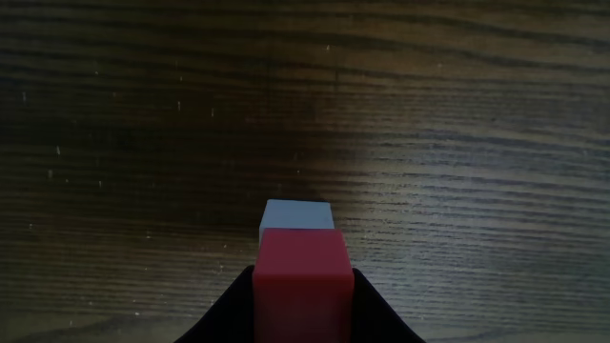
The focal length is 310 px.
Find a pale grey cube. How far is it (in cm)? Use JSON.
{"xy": [297, 214], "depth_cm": 11.5}
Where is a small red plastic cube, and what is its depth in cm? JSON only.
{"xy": [302, 292], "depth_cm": 7.7}
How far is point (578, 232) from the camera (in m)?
0.130
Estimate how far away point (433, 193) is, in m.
0.127
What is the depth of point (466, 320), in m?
0.143
